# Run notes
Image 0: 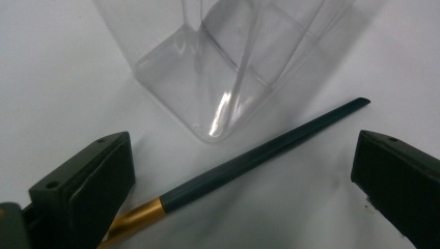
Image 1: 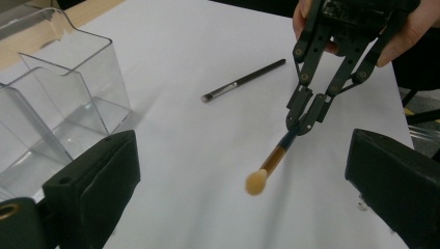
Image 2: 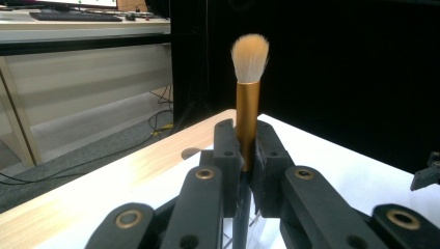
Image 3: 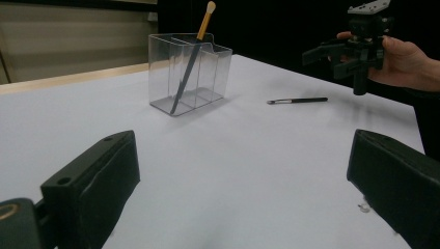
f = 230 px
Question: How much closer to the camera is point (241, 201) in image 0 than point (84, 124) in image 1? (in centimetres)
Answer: 9.6 cm

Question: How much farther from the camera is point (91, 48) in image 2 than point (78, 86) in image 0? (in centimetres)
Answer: 76.4 cm

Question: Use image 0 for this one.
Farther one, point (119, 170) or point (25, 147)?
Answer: Point (25, 147)

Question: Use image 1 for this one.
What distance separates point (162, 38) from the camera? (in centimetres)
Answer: About 35.7 cm

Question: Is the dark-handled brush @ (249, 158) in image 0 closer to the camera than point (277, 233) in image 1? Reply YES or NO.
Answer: YES

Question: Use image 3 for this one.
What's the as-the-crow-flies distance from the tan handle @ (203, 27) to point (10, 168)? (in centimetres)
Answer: About 25.3 cm

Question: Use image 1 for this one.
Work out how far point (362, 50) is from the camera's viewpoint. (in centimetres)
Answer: About 17.2 cm

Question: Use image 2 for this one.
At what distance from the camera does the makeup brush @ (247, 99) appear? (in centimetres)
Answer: About 8.5 cm

